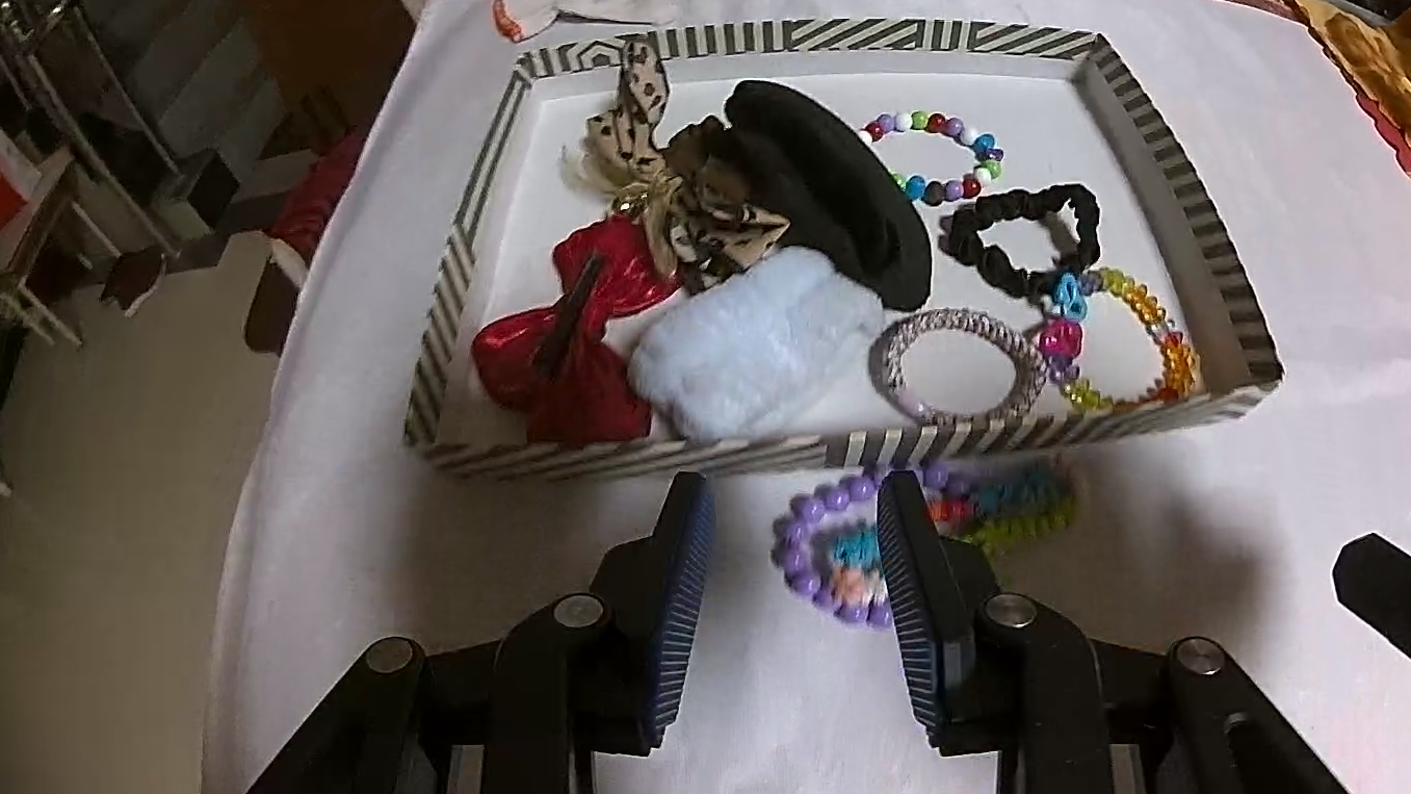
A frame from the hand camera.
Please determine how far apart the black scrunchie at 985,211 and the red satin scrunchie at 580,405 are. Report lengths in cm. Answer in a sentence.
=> Measured in 3D, the distance from the black scrunchie at 985,211 to the red satin scrunchie at 580,405 is 18.6 cm.
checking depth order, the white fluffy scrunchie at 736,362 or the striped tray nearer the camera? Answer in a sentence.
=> Of the white fluffy scrunchie at 736,362 and the striped tray, the shallower in depth is the white fluffy scrunchie.
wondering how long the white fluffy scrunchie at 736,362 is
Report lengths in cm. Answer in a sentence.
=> Based on the photo, the length of the white fluffy scrunchie at 736,362 is estimated at 7.7 cm.
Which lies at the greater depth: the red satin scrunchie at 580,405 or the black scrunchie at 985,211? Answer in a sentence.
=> Between the black scrunchie at 985,211 and the red satin scrunchie at 580,405, the one that lies farther from the camera is the black scrunchie.
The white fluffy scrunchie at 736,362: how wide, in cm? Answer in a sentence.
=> The width of the white fluffy scrunchie at 736,362 is 5.3 cm.
